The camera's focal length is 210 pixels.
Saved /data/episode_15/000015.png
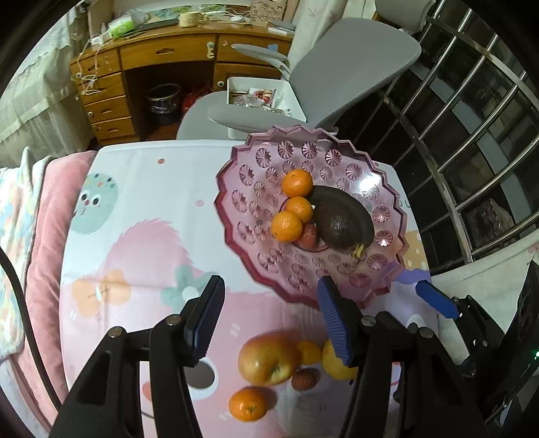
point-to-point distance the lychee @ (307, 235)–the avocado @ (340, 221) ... 1.8 in
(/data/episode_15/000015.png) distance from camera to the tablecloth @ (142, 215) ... 10.2 in
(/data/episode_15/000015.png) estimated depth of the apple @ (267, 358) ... 6.7 in
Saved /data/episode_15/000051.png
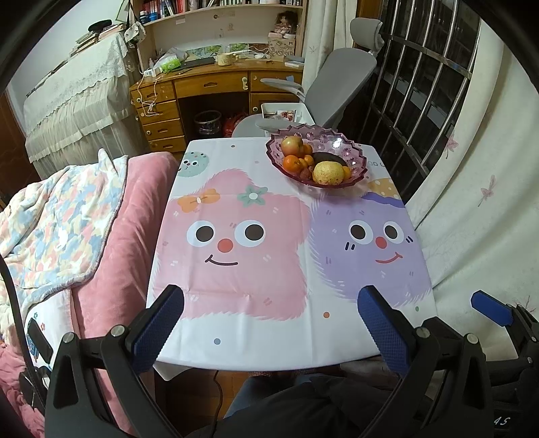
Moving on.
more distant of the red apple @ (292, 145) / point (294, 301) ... the red apple @ (292, 145)
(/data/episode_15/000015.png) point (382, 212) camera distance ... 11.5 in
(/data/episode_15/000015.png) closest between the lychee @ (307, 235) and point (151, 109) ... the lychee @ (307, 235)
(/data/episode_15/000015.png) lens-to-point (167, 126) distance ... 46.2 in
